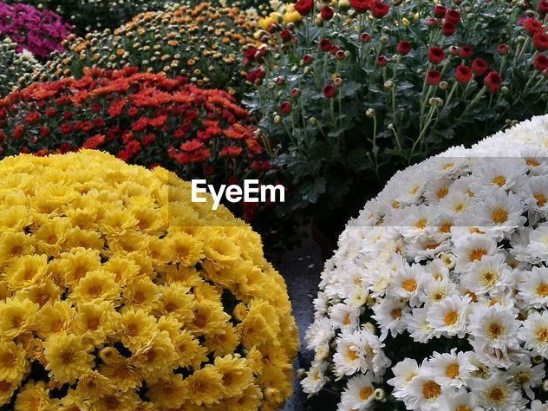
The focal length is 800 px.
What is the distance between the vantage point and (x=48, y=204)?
2182 millimetres

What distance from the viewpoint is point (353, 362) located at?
80.0 inches

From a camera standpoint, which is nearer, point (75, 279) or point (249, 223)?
point (75, 279)

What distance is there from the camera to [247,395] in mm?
2028

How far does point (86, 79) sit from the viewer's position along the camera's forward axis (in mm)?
3317

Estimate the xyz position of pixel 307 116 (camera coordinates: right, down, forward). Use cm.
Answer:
(13, -33, 296)

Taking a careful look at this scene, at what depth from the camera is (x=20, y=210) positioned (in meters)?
2.12

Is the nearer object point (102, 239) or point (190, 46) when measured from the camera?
point (102, 239)

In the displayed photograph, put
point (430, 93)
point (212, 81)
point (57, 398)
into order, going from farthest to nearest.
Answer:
point (212, 81), point (430, 93), point (57, 398)

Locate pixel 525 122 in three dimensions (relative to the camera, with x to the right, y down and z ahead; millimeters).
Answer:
(823, -270, 2546)

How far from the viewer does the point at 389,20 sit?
10.8 ft

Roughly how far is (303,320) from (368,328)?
1.18m

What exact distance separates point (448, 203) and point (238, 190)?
996 millimetres

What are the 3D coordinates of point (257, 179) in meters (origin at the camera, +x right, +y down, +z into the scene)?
(-0.06, -0.10, 3.03)

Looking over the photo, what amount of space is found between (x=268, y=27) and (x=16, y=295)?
222 centimetres

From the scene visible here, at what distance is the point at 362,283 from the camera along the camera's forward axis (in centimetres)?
215

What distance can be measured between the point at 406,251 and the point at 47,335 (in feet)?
3.06

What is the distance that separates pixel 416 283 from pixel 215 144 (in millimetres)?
1219

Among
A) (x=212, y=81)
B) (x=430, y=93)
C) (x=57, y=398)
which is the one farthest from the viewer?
(x=212, y=81)

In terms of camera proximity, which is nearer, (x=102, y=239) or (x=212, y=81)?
(x=102, y=239)

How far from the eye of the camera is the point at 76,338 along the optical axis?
186 centimetres

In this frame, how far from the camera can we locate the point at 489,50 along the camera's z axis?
3.11 metres

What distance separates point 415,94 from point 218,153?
76 cm
